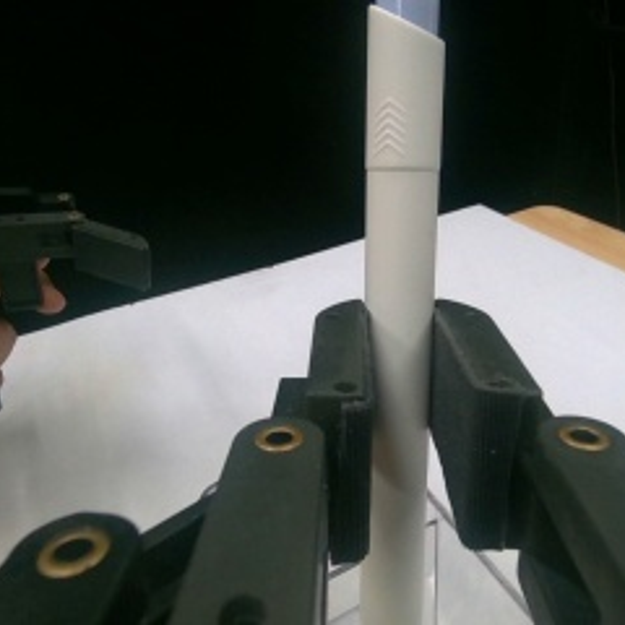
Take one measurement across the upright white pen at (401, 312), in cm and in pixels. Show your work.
True span ≈ 1.0 cm
Opposite edges: (368, 311), (431, 313)
Span in pixels = √((431 − 368)² + (313 − 311)²) = 63 px
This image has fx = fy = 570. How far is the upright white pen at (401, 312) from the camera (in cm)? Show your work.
Distance = focal length × true span ÷ span in pixels = 570 × 1.0 ÷ 63 = 9.0 cm
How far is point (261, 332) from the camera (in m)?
0.444
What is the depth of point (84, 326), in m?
0.468
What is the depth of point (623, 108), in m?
1.415
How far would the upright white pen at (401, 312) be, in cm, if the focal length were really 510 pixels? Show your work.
Distance = focal length × true span ÷ span in pixels = 510 × 1.0 ÷ 63 = 8.1 cm
